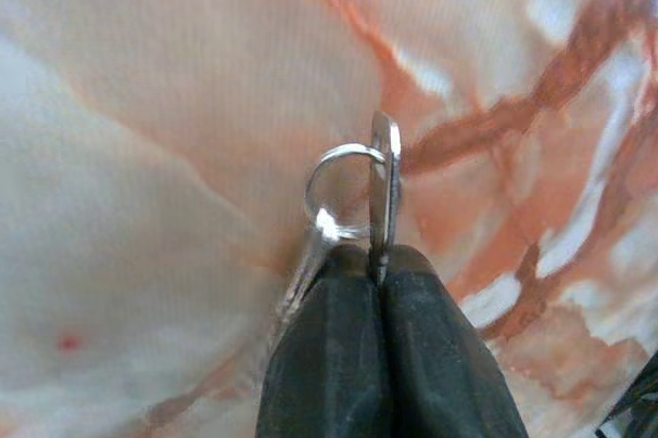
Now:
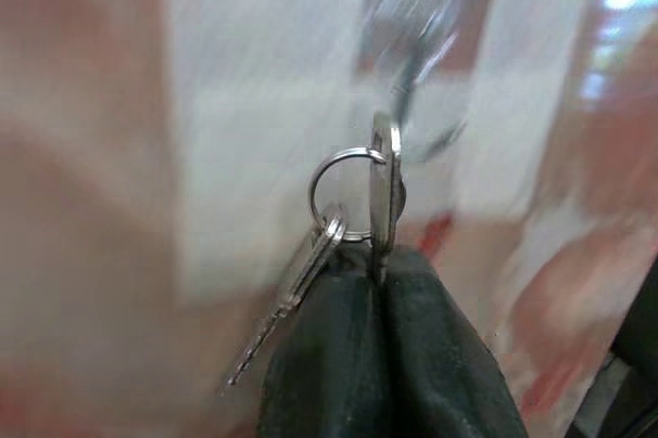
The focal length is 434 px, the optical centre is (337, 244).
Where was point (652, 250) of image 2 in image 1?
out of view
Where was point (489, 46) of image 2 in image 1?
out of view
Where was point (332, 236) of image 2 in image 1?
moved
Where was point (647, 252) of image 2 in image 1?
out of view
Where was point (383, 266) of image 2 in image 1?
on the gripper
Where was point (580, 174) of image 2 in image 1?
out of view
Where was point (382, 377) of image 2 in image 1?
on the gripper
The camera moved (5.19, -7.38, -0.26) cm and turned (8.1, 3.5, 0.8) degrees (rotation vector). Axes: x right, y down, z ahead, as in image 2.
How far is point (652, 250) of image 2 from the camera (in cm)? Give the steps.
Match in image 1: out of view, so can't triangulate
Depth by eye ≈ 18.3 cm
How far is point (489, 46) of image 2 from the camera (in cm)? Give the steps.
Match in image 1: out of view, so can't triangulate
Depth by eye ≈ 9.8 cm
